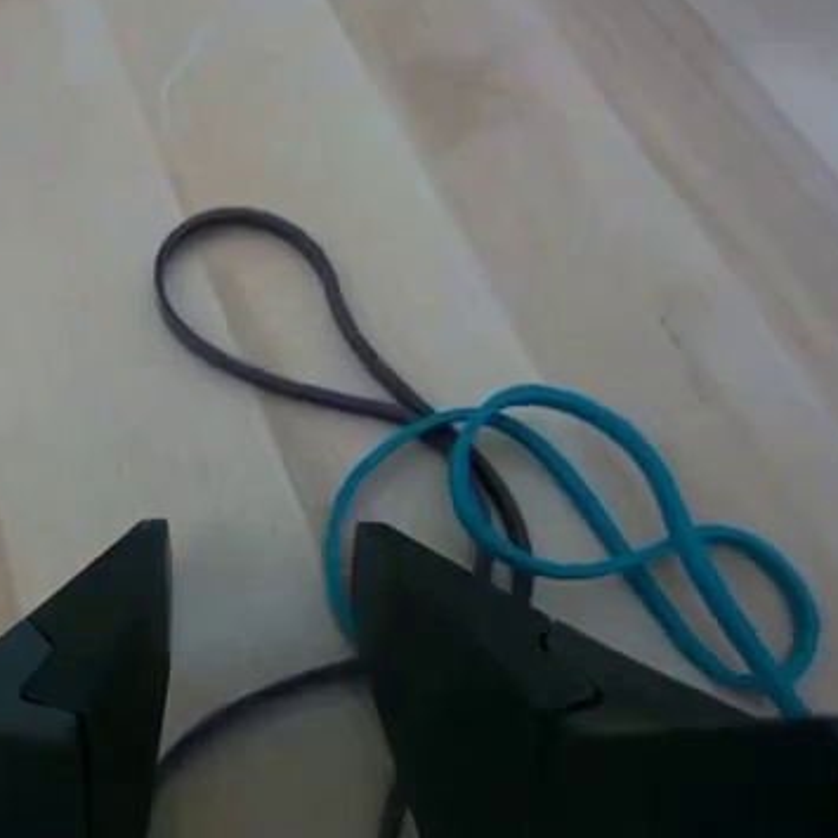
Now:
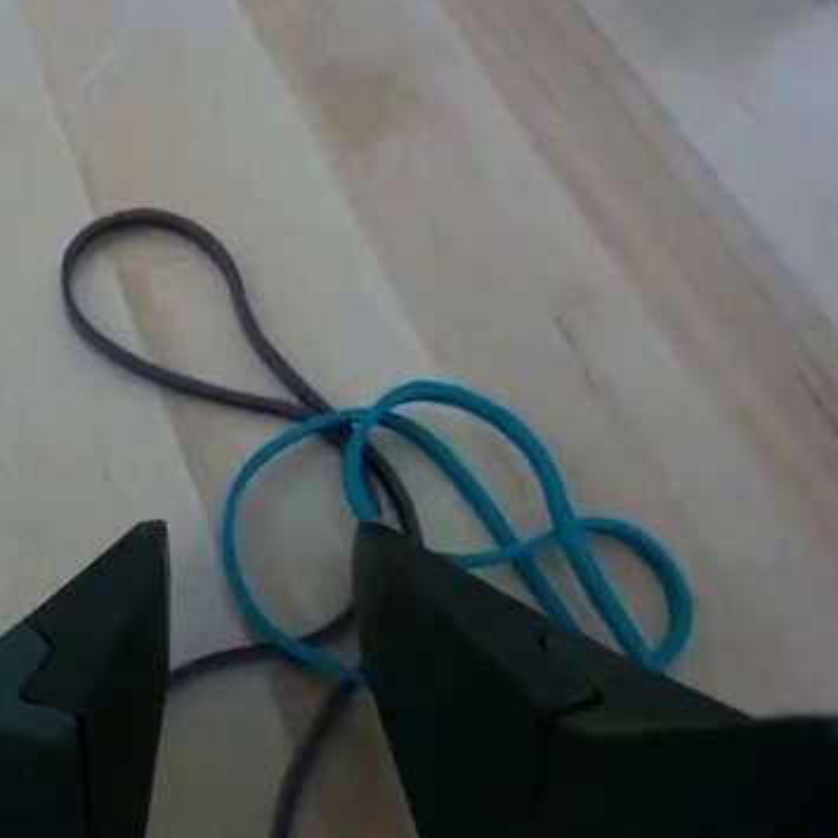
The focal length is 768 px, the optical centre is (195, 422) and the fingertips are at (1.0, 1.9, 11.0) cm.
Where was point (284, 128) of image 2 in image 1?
[374, 124]
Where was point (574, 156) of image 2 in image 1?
[676, 149]
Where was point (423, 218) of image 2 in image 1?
[520, 214]
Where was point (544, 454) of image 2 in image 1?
[656, 460]
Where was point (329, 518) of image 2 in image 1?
[432, 524]
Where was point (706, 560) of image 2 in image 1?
[832, 571]
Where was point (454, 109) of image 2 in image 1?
[549, 103]
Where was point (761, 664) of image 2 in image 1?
out of view
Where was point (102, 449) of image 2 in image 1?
[200, 451]
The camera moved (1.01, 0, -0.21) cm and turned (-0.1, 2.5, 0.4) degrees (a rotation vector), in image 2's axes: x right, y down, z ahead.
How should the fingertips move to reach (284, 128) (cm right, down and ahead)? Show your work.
Same point in image 1: (374, 124)
Lens distortion: small
Corrected for the turn = (374, 124) rotated by (0.1, -2.5, -0.4) degrees = (337, 124)
Disparity in x = 337 - 284 = 53 px
Pixels from centre = 337 - 195 = 142 px
Depth = (focal length * move right - pixels from centre * move ahead) / disparity = (768 * 1.01 - 142 * (-0.21)) / 53 = (775.68 - (-29.82)) / 53 = 805.5 / 53 = 15.2 cm
Right of the camera = (x - centre x) * depth / focal length = (284 - 195) * 15.2 / 768 = 1.8 cm
Down from the camera = (y - centre y) * depth / focal length = (128 - 422) * 15.2 / 768 = -5.8 cm
From the fingertips = (right, down, depth) - fingertips = (1.8, -5.8, 15.2) - (1.0, 1.9, 11.0) = (0.8, -7.7, 4.2) cm
Between the fingers? no
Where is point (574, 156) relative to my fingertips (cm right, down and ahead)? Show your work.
Same point in image 1: (676, 149)
Lens distortion: small
Corrected for the turn = (676, 149) rotated by (0.1, -2.5, -0.4) degrees = (629, 151)
Disparity in x = 629 - 574 = 55 px
Pixels from centre = 629 - 195 = 434 px
Depth = (focal length * move right - pixels from centre * move ahead) / disparity = (768 * 1.01 - 434 * (-0.21)) / 55 = (775.68 - (-91.14)) / 55 = 866.82 / 55 = 15.8 cm
Right of the camera = (x - centre x) * depth / focal length = (574 - 195) * 15.8 / 768 = 7.8 cm
Down from the camera = (y - centre y) * depth / focal length = (156 - 422) * 15.8 / 768 = -5.5 cm
From the fingertips = (right, down, depth) - fingertips = (7.8, -5.5, 15.8) - (1.0, 1.9, 11.0) = (6.8, -7.4, 4.8) cm
Between the fingers? no
